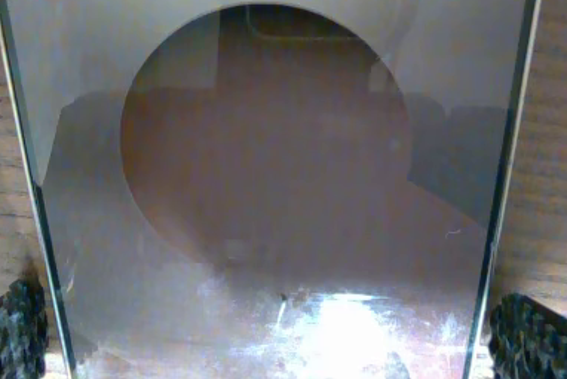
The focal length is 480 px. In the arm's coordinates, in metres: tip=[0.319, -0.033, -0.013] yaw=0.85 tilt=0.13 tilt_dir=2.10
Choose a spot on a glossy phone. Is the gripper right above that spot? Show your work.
Glossy phone: at (276, 150)
Going straight down, the gripper lands at: (275, 320)
Error right in the picture ≈ 0.000 m
Error up in the picture ≈ 0.036 m
Picture right, in the arm's axes = (cos(yaw), sin(yaw)) = (cos(0.85), sin(0.85)) = (0.660, 0.751)
Picture up, in the arm's axes = (-sin(yaw), cos(yaw)) = (-0.751, 0.660)
Move = error right * picture right + error up * picture up = 0.000 * (0.660, 0.751) + 0.036 * (-0.751, 0.660) = (-0.027, 0.024) m
New position = tip + move = (0.319, -0.033) + (-0.027, 0.024) = (0.292, -0.009) m
Distance to move = sqrt((-0.027)^2 + 0.024^2) = 0.036 m
Lined up (within 0.02 m)? 0.036 >= 0.02, so no
